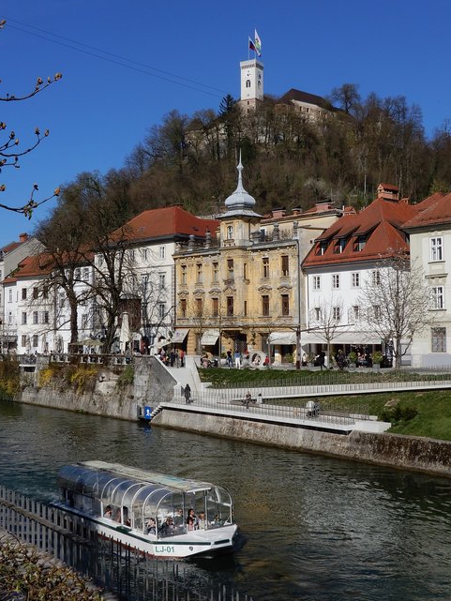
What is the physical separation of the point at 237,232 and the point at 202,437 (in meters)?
28.1

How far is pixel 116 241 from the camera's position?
65954 millimetres

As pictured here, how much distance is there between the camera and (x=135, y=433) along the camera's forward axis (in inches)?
1694

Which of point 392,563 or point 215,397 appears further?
point 215,397

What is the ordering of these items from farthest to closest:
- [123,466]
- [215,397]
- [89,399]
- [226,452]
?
[89,399]
[215,397]
[226,452]
[123,466]

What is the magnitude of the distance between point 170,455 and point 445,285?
23475mm

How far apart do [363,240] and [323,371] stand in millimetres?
14699

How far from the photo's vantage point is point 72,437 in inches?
1634

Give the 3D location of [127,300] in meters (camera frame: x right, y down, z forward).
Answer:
(-9.01, 0.00, 70.78)

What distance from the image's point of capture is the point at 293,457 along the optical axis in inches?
1349

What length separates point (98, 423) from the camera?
1898 inches

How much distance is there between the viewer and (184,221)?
2916 inches

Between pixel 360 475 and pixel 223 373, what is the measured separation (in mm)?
23019

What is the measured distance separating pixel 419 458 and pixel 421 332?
21.0 m

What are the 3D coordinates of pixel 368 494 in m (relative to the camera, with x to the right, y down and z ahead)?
(5.03, 6.85, 27.02)

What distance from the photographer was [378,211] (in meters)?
59.4

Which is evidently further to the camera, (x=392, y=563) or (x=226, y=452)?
(x=226, y=452)

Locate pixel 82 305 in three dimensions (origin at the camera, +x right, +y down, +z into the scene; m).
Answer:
(-12.20, 0.40, 65.54)

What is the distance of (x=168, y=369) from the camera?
49.1m

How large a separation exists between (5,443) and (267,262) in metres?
30.3

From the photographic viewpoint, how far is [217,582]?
61.9 feet

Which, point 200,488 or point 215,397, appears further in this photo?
point 215,397

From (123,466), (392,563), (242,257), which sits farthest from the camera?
(242,257)
